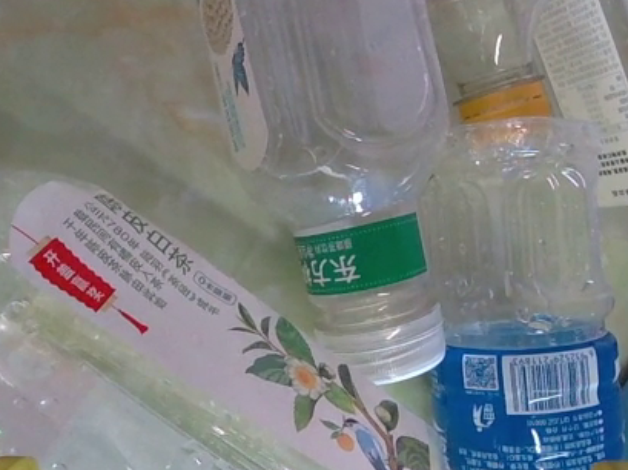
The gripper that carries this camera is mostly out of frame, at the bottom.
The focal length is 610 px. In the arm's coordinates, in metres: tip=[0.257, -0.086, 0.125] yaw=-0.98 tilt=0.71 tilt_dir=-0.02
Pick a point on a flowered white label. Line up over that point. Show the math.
Flowered white label: at (211, 357)
Spot straight below the gripper: (229, 408)
Gap right in the picture ~ -0.002 m
Gap up in the picture ~ 0.011 m
Picture right, in the arm's axes = (cos(yaw), sin(yaw)) = (cos(-0.98), sin(-0.98)) = (0.557, -0.830)
Picture up, in the arm's axes = (-sin(yaw), cos(yaw)) = (0.830, 0.557)
Move = gap right * picture right + gap up * picture up = -0.002 * (0.557, -0.830) + 0.011 * (0.830, 0.557) = (0.008, 0.008) m
Target = tip + move = (0.257, -0.086) + (0.008, 0.008) = (0.265, -0.078) m
Distance to move = sqrt(0.008**2 + 0.008**2) = 0.011 m
Lined up already (within 0.02 m)? 0.011 < 0.02, so yes
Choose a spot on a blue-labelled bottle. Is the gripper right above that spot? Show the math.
Blue-labelled bottle: at (528, 387)
Spot straight below the gripper: (229, 408)
Gap right in the picture ~ 0.101 m
Gap up in the picture ~ -0.003 m
Picture right, in the arm's axes = (cos(yaw), sin(yaw)) = (cos(-0.98), sin(-0.98)) = (0.557, -0.830)
Picture up, in the arm's axes = (-sin(yaw), cos(yaw)) = (0.830, 0.557)
Move = gap right * picture right + gap up * picture up = 0.101 * (0.557, -0.830) + (-0.003) * (0.830, 0.557) = (0.054, -0.086) m
Target = tip + move = (0.257, -0.086) + (0.054, -0.086) = (0.311, -0.172) m
Distance to move = sqrt(0.054**2 + (-0.086)**2) = 0.102 m
Lined up (within 0.02 m)? 0.102 >= 0.02, so no
